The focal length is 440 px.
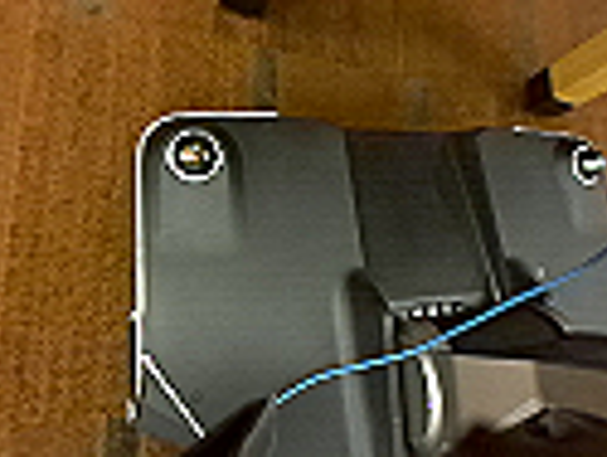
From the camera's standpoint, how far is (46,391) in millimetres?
646

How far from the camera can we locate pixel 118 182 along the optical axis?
715 millimetres

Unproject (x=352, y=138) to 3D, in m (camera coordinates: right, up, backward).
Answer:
(0.065, 0.119, -0.577)

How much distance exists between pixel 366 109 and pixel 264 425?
0.808 meters

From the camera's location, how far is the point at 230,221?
464 millimetres

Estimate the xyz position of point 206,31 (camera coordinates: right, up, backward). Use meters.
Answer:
(-0.170, 0.348, -0.791)

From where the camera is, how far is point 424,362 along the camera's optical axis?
0.374 m

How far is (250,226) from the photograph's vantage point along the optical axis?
0.466 m

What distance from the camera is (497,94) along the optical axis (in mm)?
962

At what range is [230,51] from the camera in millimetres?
799

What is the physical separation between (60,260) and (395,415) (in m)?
0.537

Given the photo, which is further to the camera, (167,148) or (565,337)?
(167,148)

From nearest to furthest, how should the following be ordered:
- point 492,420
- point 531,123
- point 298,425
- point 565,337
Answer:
point 492,420
point 565,337
point 298,425
point 531,123

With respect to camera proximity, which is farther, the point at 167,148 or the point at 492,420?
the point at 167,148

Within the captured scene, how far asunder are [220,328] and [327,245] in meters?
0.139

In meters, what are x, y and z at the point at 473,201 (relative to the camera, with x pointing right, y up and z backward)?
(0.227, 0.036, -0.574)

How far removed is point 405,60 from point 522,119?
309mm

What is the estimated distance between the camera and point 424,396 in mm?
373

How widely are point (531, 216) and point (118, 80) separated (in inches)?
26.19

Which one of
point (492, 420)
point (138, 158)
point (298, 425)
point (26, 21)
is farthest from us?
point (26, 21)

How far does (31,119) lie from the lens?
0.698 metres

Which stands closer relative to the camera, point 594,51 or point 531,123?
point 594,51

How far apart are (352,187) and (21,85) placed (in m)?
0.549
